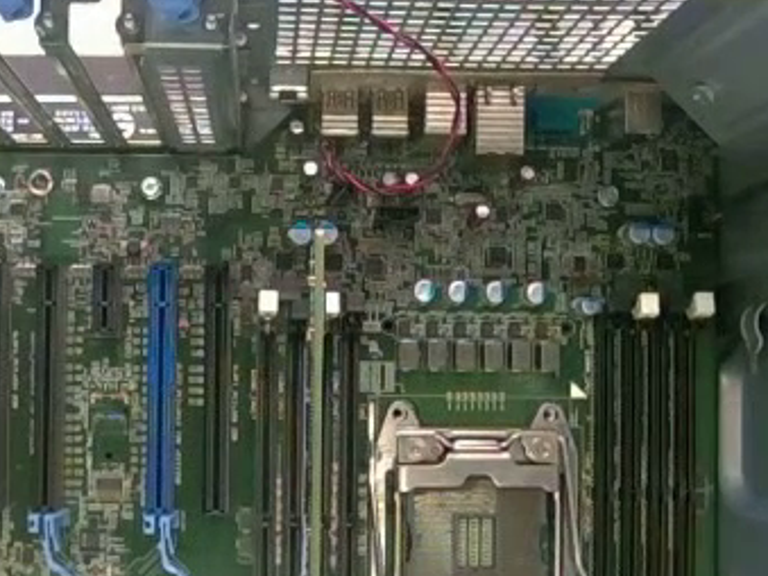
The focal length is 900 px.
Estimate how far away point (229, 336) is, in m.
0.328
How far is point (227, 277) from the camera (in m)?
0.328
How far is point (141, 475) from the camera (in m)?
0.329
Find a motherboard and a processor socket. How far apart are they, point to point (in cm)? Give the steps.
Motherboard: at (211, 416), depth ~ 32.4 cm
Processor socket: at (479, 538), depth ~ 32.7 cm
Gap in the image plane ~ 10.8 cm
Depth gap = 32.7 - 32.4 = 0.3 cm
Total distance = sqrt(gap in the image plane**2 + depth gap**2) = sqrt(10.8**2 + 0.3**2) = 10.8 cm
